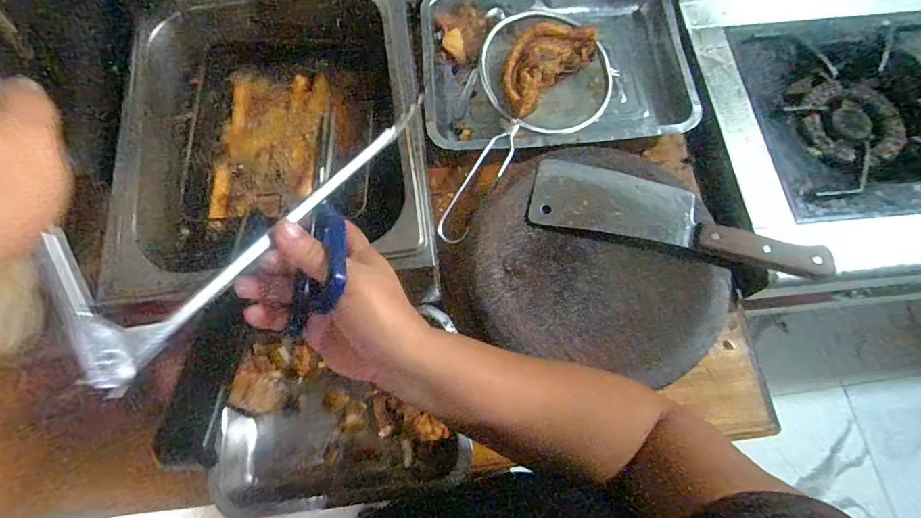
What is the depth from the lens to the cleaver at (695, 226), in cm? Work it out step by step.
Edges: (532, 190), (830, 252)
True span across the view ~ 31.8 cm
Apparent span = sqrt((830 - 532)**2 + (252 - 190)**2) = 304 px
Focal length ~ 480 px
Depth = focal length * true span / apparent span = 480 * 31.8 / 304 = 50.2 cm
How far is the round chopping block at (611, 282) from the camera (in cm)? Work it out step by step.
Edges: (461, 274), (730, 274)
True span across the view ~ 30.2 cm
Apparent span = 730 - 461 = 269 px
Depth = focal length * true span / apparent span = 480 * 30.2 / 269 = 53.9 cm
